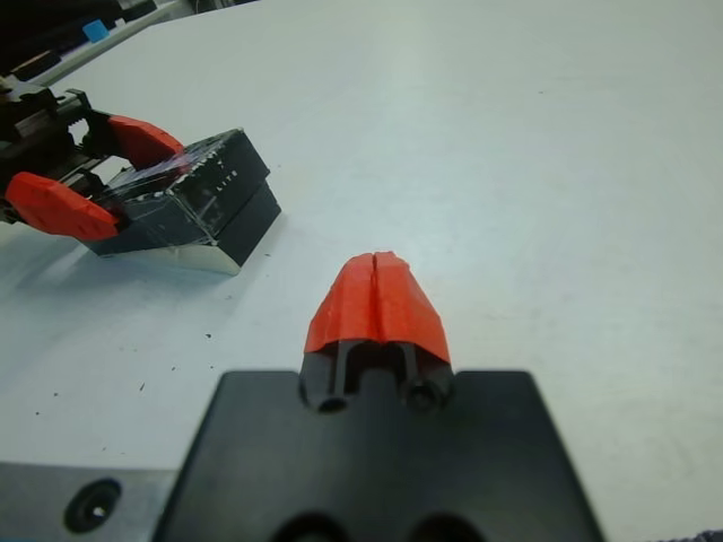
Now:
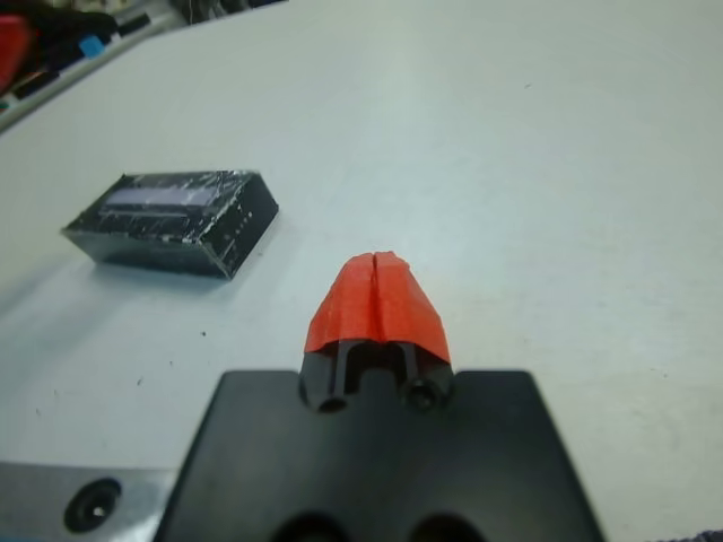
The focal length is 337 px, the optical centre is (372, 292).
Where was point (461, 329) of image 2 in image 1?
[466, 338]
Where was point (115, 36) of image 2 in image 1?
[120, 21]
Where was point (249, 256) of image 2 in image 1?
[253, 255]
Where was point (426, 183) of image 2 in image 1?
[433, 188]
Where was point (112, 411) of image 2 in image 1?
[114, 407]
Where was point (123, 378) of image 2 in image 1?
[125, 375]
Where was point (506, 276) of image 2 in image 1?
[512, 286]
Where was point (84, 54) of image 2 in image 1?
[88, 38]
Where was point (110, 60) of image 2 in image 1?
[113, 45]
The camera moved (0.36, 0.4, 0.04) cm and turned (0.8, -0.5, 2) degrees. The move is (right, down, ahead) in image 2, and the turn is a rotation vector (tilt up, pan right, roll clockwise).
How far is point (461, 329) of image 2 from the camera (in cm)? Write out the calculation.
In image 1: (466, 338)
Lens distortion: small
With the camera's turn undone = (466, 338) rotated by (-0.8, 0.5, -2) degrees = (471, 340)
Parallax in y = 340 - 329 = 11 px
Pixels from centre = 340 - 292 = 48 px
Depth = (focal length × move down - pixels from centre × move ahead) / parallax = (337 × 0.4 - 48 × 0.04) / 11 = (134.8 - 1.92) / 11 = 132.88 / 11 = 12.1 cm
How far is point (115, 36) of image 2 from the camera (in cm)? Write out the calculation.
In image 1: (120, 21)
Lens distortion: too large to triangulate
Depth by eye ≈ 65.6 cm
